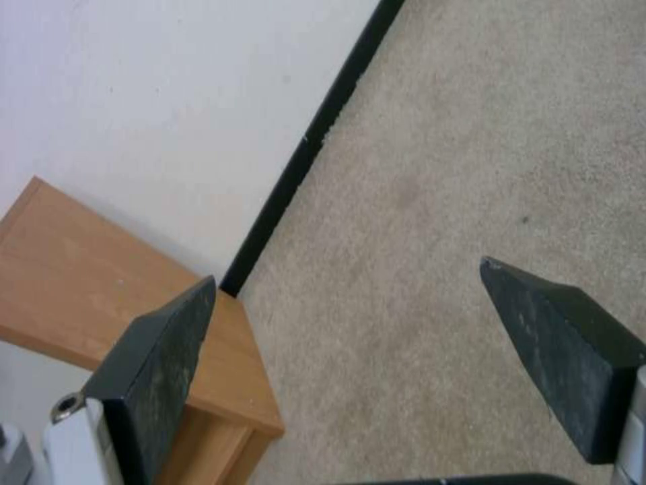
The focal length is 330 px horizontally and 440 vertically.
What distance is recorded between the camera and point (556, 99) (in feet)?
1.57

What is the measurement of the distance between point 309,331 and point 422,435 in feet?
0.87

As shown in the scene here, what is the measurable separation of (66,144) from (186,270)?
0.935 feet

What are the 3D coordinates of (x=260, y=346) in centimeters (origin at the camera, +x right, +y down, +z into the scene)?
(-13.6, 16.7, 70.9)

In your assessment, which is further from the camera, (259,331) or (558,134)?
(259,331)

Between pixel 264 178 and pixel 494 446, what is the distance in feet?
2.12

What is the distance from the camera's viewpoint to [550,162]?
452mm

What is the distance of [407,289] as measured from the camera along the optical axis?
1.713 feet

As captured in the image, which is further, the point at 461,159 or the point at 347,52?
the point at 347,52

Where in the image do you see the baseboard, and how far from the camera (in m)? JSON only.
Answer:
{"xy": [303, 154], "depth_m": 0.854}

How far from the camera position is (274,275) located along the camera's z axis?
77.6 cm

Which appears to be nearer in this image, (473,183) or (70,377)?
(70,377)

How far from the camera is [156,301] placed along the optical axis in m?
0.56

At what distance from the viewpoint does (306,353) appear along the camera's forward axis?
24.16 inches

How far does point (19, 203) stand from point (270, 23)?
1.725ft

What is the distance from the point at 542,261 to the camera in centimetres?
41.1

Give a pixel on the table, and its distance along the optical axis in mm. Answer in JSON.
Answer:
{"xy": [81, 270], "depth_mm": 484}

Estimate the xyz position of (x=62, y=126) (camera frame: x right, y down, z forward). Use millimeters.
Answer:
(-485, -162, 603)

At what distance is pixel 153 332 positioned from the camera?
3.55 inches
